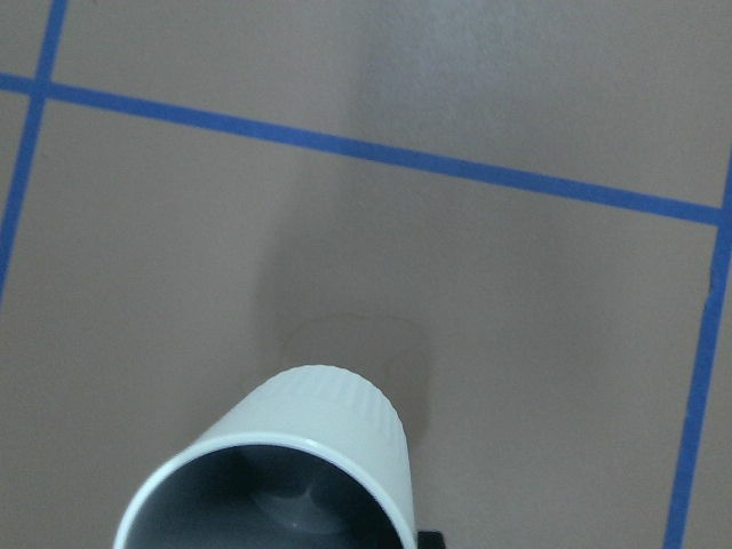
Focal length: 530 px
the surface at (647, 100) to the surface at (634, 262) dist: 9.2 cm
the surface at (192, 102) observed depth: 30.8 cm
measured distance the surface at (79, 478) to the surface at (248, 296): 14.3 cm
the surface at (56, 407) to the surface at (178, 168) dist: 15.6 cm
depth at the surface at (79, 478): 30.4 cm
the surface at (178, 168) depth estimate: 30.7 cm
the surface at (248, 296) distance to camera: 30.3 cm
